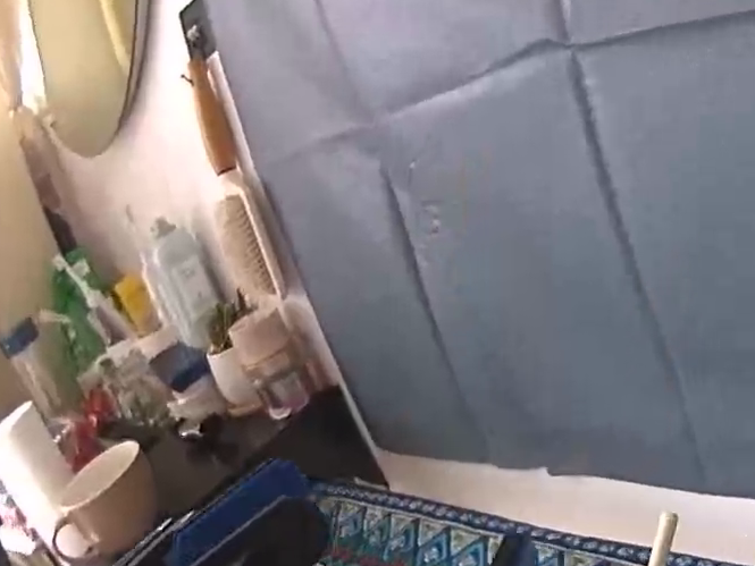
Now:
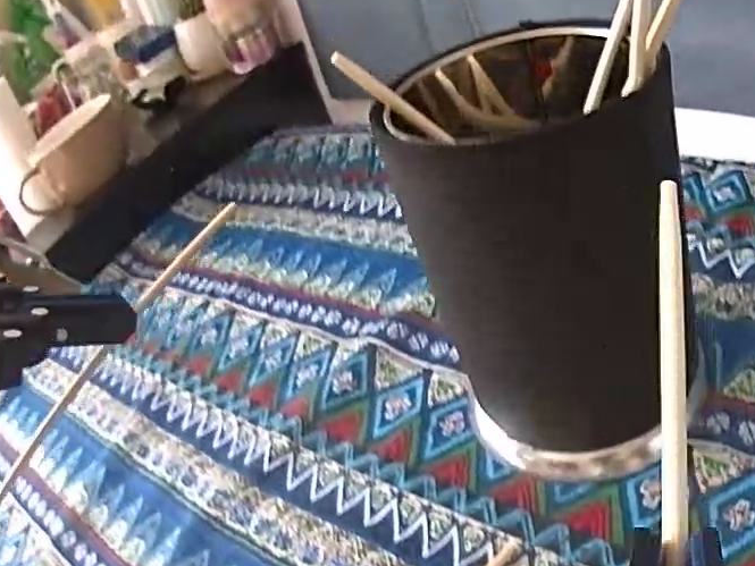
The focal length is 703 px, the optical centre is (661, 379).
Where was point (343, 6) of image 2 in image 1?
[374, 363]
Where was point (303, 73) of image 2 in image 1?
[345, 417]
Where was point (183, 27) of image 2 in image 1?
[215, 360]
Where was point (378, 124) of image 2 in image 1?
out of view
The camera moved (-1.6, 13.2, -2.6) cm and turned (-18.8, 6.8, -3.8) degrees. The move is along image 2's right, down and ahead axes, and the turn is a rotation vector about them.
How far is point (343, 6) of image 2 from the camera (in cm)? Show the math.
Same point in image 1: (374, 363)
Lens distortion: too large to triangulate
Depth by eye ~ 55.0 cm
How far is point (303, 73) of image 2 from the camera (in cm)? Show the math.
Same point in image 1: (345, 417)
Lens distortion: too large to triangulate
Depth by eye ~ 62.7 cm
